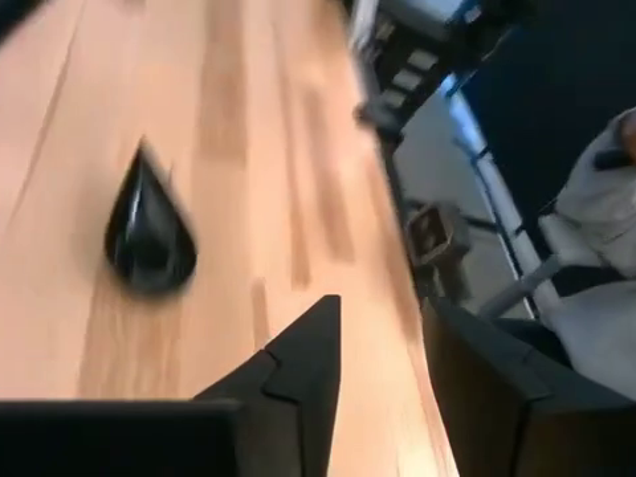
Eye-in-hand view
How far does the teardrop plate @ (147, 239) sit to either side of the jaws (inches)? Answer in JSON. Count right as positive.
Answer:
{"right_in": -5.0}
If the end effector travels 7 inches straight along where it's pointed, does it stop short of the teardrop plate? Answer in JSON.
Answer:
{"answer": false}
